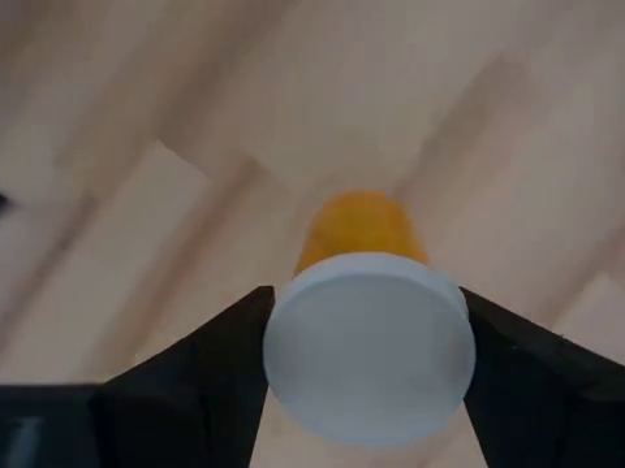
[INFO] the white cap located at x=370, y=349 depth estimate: 9 cm
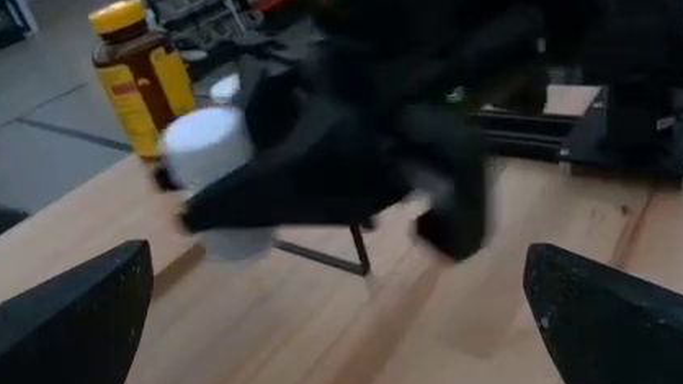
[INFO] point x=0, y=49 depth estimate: 519 cm
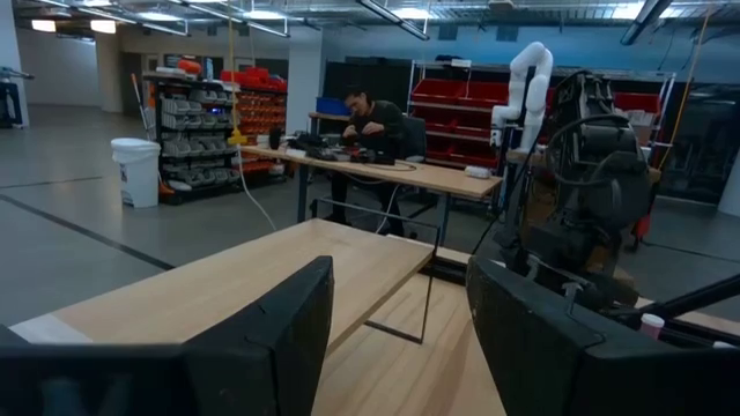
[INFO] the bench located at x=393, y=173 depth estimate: 245 cm
